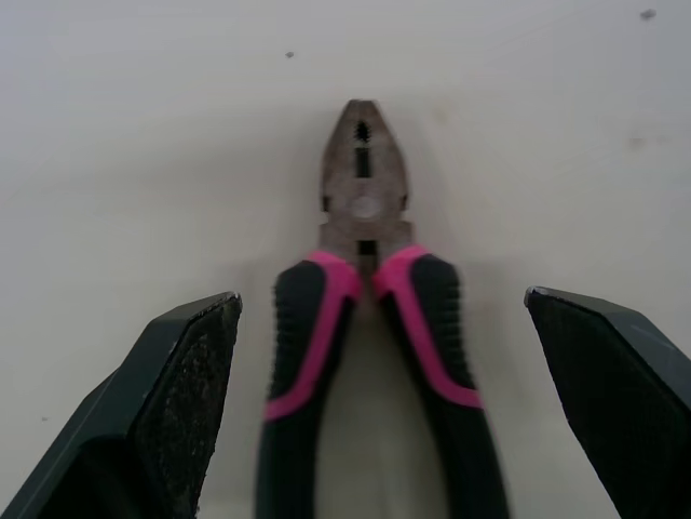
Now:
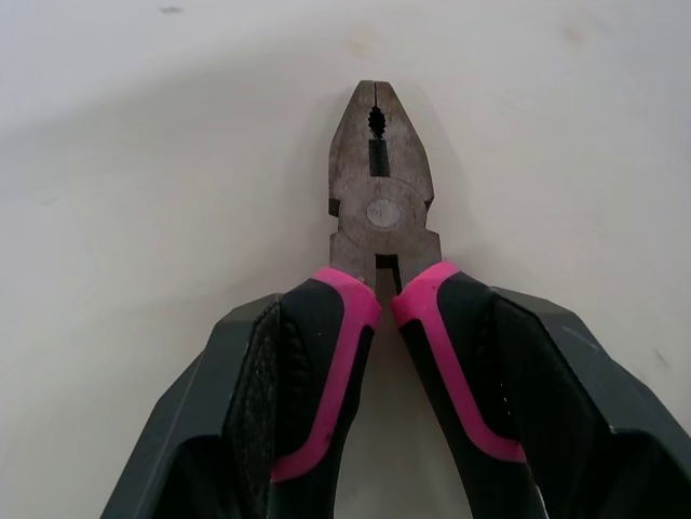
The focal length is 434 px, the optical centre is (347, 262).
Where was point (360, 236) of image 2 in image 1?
moved
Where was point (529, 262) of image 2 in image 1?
hidden
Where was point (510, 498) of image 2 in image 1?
on the gripper
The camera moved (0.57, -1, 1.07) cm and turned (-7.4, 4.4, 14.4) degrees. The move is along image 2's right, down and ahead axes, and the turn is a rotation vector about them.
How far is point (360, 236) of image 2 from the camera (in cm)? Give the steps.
In image 1: it moved, so can't triangulate
Depth by eye ≈ 9.6 cm
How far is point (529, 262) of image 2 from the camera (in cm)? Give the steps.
In image 1: hidden, so can't triangulate
Depth by eye ≈ 12.0 cm
